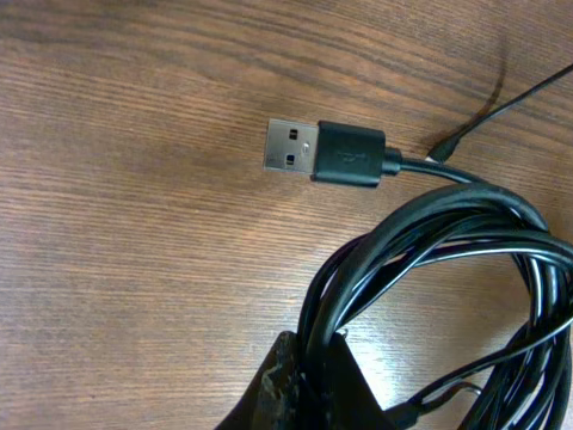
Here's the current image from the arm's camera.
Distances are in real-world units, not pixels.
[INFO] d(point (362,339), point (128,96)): 7.2 inches
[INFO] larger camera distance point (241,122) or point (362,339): Point (362,339)
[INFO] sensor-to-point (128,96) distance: 7.2 inches
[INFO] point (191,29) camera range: 7.2 inches
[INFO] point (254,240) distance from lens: 8.2 inches
